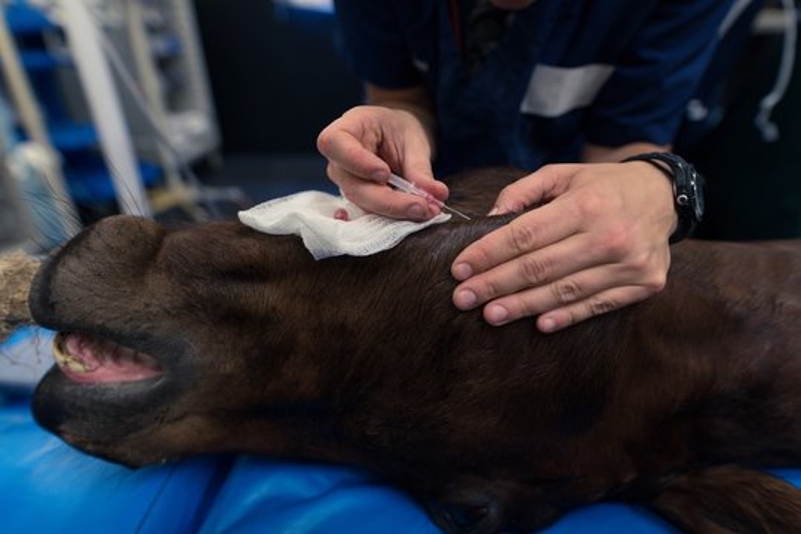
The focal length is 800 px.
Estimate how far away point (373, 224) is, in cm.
56.2
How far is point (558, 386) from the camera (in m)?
0.565
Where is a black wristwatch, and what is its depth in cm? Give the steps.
Pixel: (681, 190)
Endpoints: (662, 153), (696, 226)
Apparent size = √((696 - 662)² + (226 - 153)²) = 81 px
Actual size ≈ 6.5 cm
Distance = focal length · actual size / apparent size = 800 · 6.5 / 81 = 64.2 cm
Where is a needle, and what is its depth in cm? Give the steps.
Pixel: (422, 193)
Endpoints: (390, 177), (469, 218)
Apparent size = √((469 - 390)² + (218 - 177)²) = 89 px
Actual size ≈ 6.7 cm
Distance = focal length · actual size / apparent size = 800 · 6.7 / 89 = 60.2 cm
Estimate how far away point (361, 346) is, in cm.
55.4
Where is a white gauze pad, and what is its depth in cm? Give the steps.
Pixel: (330, 227)
Endpoints: (239, 212), (447, 220)
Apparent size = √((447 - 239)² + (220 - 212)²) = 208 px
Actual size ≈ 14.4 cm
Distance = focal length · actual size / apparent size = 800 · 14.4 / 208 = 55.4 cm
